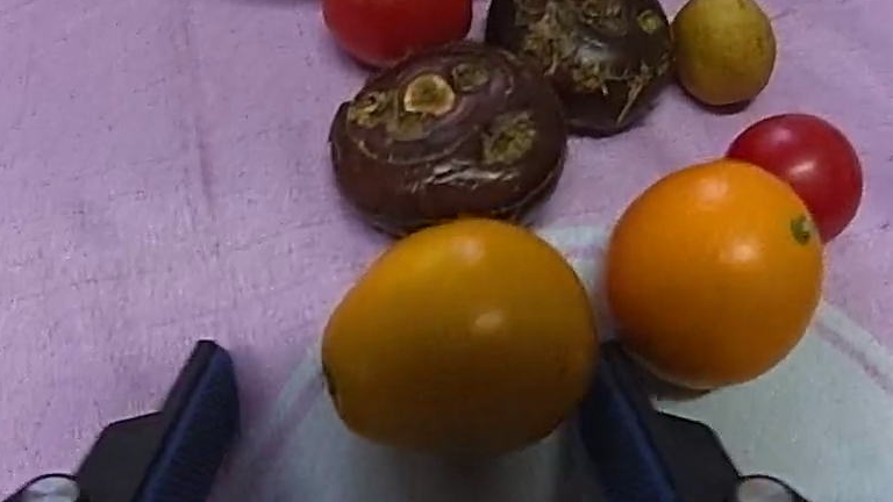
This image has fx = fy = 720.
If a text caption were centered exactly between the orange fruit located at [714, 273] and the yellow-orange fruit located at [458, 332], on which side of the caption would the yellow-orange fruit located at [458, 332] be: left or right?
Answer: left
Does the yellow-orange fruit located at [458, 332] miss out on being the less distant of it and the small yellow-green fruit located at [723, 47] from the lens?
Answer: no
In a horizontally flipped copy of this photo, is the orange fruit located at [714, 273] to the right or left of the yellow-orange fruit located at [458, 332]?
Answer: left
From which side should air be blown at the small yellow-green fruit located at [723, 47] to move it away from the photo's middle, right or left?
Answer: left
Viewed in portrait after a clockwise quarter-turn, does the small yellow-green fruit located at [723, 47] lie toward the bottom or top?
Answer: bottom
